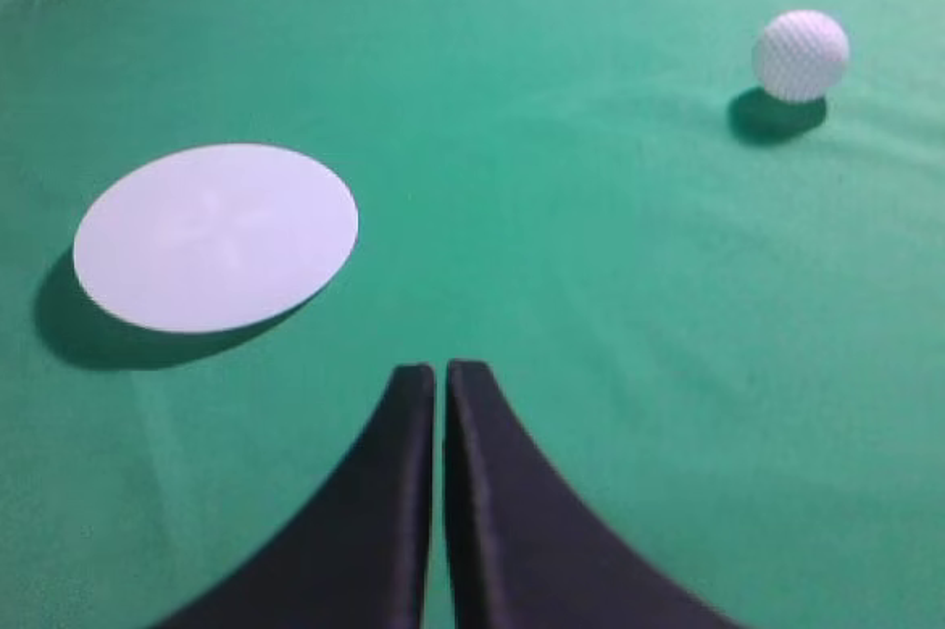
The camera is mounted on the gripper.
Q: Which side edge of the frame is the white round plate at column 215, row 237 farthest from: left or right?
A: right
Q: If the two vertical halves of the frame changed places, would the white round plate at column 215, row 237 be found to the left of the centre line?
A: no
